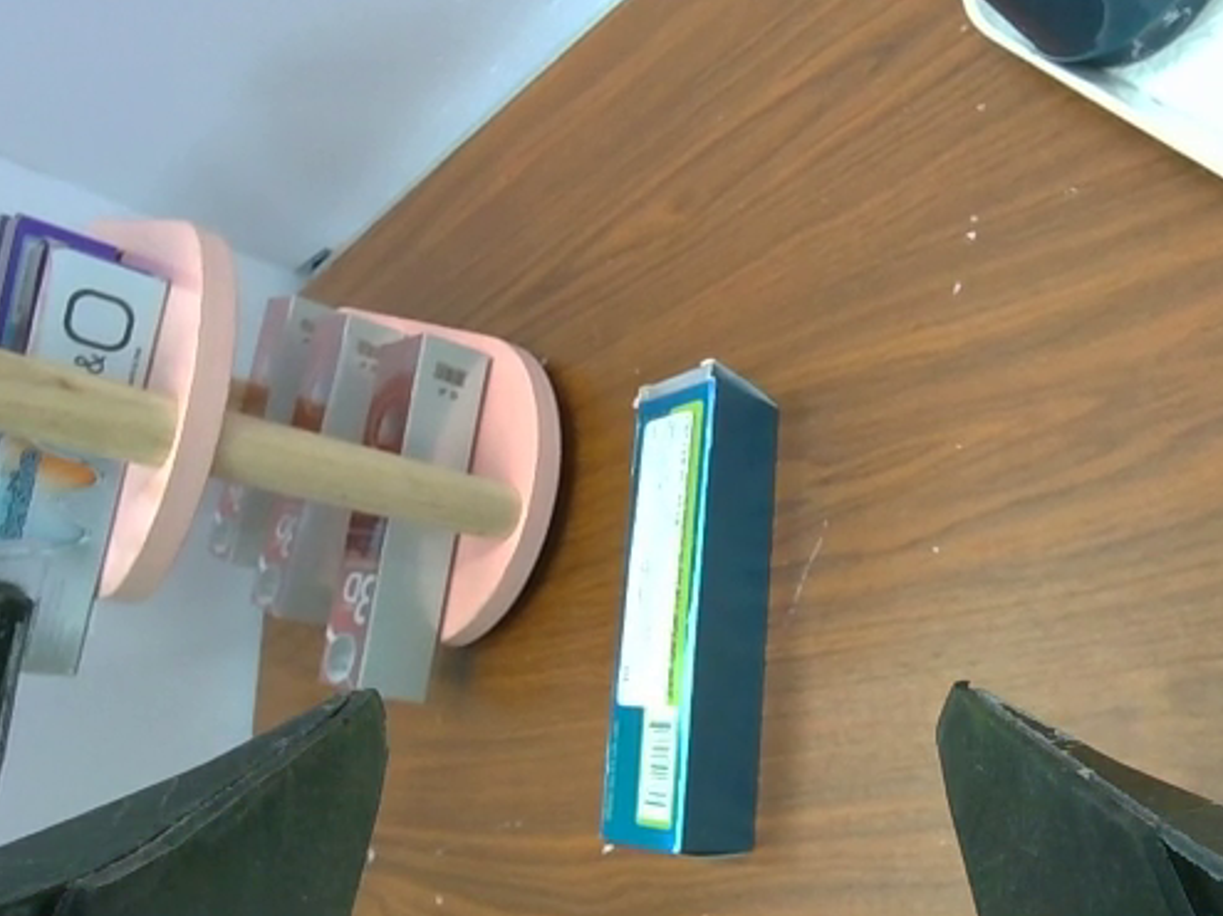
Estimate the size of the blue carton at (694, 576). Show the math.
Real size ≈ 19.2 cm
Opposite edges: (676, 853), (709, 361)
Apparent size = √((709 - 676)² + (853 - 361)²) = 493 px
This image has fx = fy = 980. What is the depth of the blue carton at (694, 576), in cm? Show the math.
Distance from the camera = focal length · real size / apparent size = 980 · 19.2 / 493 = 38.2 cm
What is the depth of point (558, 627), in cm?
50.3
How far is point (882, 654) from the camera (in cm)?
35.6
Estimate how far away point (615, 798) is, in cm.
39.1
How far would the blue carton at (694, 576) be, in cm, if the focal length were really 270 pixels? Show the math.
Distance from the camera = focal length · real size / apparent size = 270 · 19.2 / 493 = 10.5 cm
